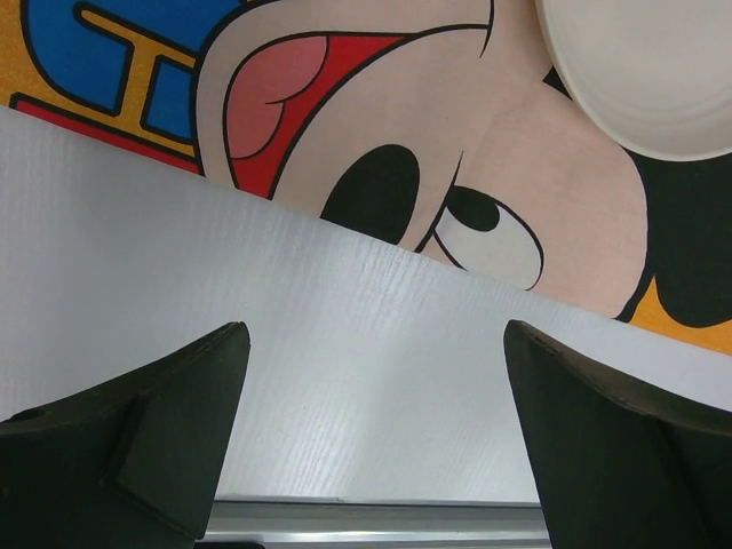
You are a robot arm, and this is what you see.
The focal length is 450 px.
Need depth of pixel (53, 134) from the camera. About 6 inches
Going by depth from the camera, is pixel (397, 319) the nearer one relative to pixel (491, 69)? No
Estimate the distance that separates pixel (397, 319) and pixel (484, 381). About 3 inches
how far away is pixel (78, 124) from pixel (411, 412) About 9 inches
From where this photo was taken, how far away is pixel (506, 146)? About 8 inches
Which is farther from the spot the photo was taken from, pixel (411, 412) or pixel (78, 124)? Pixel (411, 412)
Depth estimate for pixel (484, 381), please. About 11 inches
dist pixel (53, 134) to pixel (506, 146)? About 7 inches
